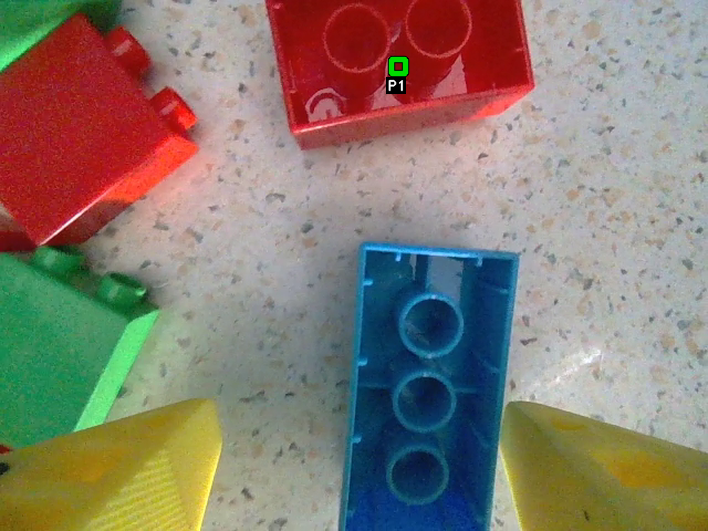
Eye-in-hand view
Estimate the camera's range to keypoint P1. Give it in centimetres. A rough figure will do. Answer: Seen from the camera, keypoint P1 lies at a depth of 10 cm.
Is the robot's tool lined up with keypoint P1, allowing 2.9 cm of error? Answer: no
